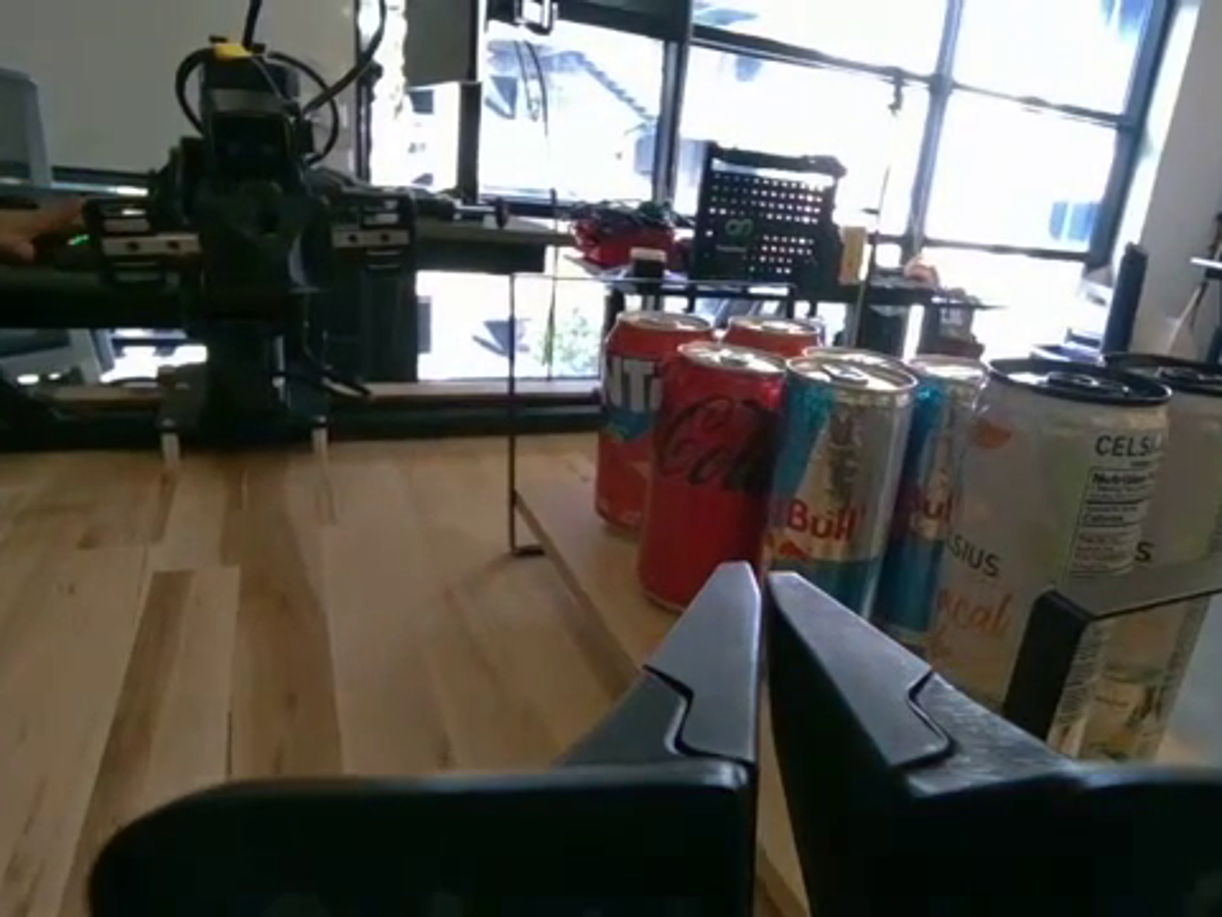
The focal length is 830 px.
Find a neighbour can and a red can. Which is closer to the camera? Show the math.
Neighbour can: at (1067, 431), depth ≈ 23.7 cm
Red can: at (754, 327), depth ≈ 47.6 cm
Comparison: 23.7 < 47.6
Closer to the camera: neighbour can
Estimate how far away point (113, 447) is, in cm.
63.9
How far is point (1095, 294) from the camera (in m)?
5.043
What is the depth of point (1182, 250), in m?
4.827
